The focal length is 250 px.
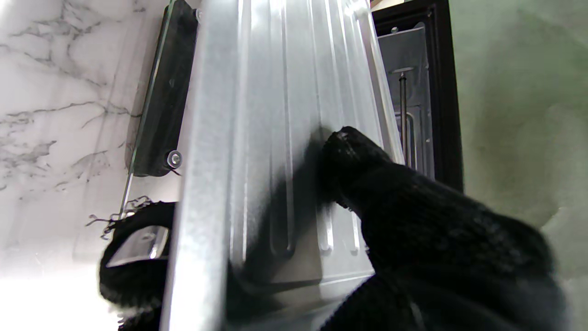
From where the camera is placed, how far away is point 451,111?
0.666ft

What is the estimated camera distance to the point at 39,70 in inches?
4.63

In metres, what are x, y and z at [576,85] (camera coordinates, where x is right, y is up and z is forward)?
(0.604, 0.175, 0.511)

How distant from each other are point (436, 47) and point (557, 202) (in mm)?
495

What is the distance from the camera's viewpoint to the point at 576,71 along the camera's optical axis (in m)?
0.519

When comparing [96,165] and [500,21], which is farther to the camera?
[500,21]

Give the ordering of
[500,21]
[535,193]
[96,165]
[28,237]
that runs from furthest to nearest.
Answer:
[500,21] > [535,193] > [96,165] > [28,237]

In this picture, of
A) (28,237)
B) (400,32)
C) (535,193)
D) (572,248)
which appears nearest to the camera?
(28,237)

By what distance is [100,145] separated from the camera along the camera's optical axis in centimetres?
14.2

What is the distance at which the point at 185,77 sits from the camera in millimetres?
167

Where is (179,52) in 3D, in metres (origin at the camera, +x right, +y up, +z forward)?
(-0.071, 0.076, 0.164)

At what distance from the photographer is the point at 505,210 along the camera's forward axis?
51.0cm

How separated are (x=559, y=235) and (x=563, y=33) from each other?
45.6cm

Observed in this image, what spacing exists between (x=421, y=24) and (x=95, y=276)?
1.060 feet

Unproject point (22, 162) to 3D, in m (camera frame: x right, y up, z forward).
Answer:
(-0.121, 0.003, 0.112)

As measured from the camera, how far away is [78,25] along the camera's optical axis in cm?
13.2

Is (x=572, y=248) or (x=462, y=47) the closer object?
(x=572, y=248)

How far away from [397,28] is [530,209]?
49.6 cm

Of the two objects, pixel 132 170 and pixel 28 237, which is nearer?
pixel 28 237

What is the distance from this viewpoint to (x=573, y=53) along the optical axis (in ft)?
1.744

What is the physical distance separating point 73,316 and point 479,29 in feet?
2.975

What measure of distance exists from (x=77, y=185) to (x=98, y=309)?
2.75 inches

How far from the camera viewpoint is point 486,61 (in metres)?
0.614
